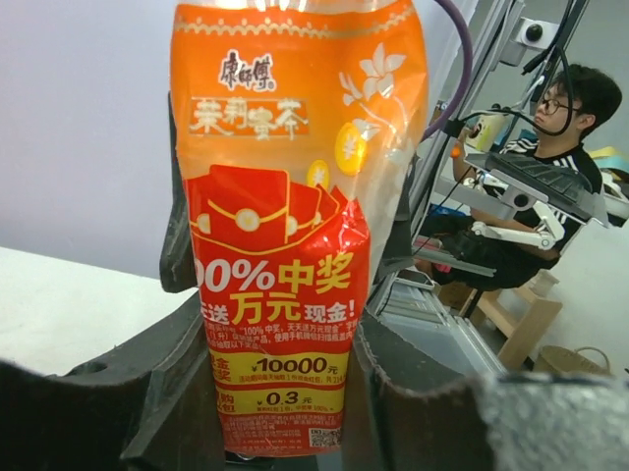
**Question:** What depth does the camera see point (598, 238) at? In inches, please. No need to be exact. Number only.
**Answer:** 94

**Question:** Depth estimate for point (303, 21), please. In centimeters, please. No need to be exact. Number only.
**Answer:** 8

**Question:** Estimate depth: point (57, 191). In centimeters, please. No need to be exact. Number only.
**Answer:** 69

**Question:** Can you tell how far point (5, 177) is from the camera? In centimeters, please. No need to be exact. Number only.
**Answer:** 67

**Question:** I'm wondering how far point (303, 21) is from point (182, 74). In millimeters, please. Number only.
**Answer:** 25

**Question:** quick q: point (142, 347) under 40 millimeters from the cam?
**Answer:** No

